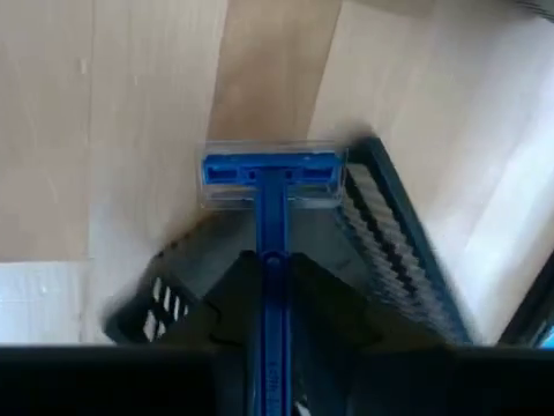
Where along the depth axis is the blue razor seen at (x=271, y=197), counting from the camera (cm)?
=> 11.0 cm
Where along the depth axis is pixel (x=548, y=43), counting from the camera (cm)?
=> 21.3 cm
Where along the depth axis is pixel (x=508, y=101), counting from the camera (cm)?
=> 22.1 cm
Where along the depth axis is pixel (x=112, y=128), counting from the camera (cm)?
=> 13.9 cm
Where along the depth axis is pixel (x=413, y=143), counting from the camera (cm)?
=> 20.6 cm
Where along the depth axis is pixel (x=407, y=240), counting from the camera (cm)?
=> 18.4 cm
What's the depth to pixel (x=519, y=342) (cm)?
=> 34.4 cm
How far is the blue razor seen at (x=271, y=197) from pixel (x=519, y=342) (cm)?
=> 33.7 cm
